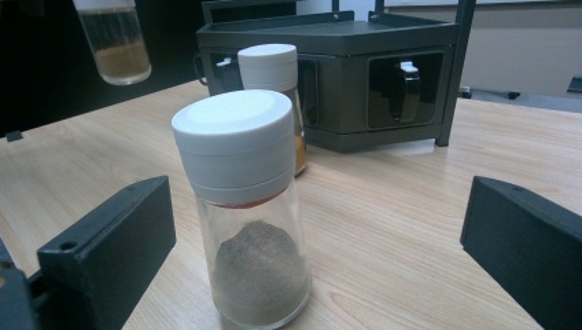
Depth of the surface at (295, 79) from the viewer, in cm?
About 30.3 cm.
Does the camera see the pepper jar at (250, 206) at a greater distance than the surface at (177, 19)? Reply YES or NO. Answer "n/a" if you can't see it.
NO.
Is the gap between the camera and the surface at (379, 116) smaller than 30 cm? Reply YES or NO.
NO.
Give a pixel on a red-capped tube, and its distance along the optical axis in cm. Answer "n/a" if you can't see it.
n/a
